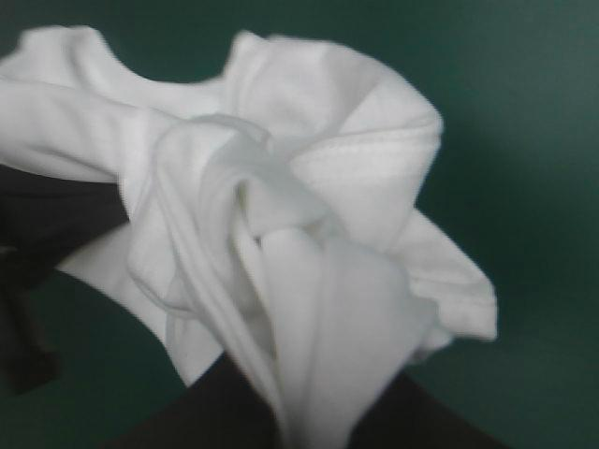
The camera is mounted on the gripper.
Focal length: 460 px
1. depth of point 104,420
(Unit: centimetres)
31.6 cm
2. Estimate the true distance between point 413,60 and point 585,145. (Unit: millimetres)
75 mm
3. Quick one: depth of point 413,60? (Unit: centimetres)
20.1 cm
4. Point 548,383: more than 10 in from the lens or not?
nope
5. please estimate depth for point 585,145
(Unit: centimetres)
17.3 cm
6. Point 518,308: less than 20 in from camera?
yep
